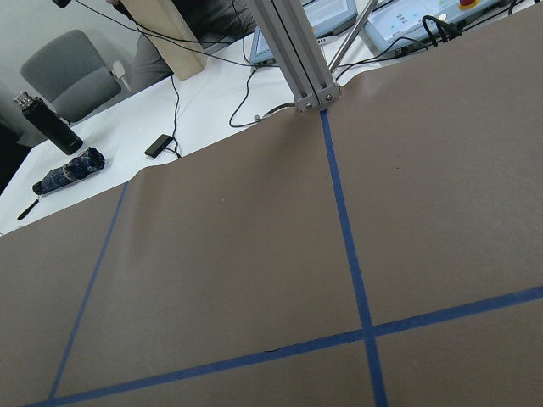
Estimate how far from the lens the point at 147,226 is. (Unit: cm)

~64.4 centimetres

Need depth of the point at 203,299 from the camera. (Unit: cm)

~48.0 centimetres

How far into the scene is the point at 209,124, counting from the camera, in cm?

~98.5 centimetres

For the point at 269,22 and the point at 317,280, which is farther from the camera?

The point at 269,22

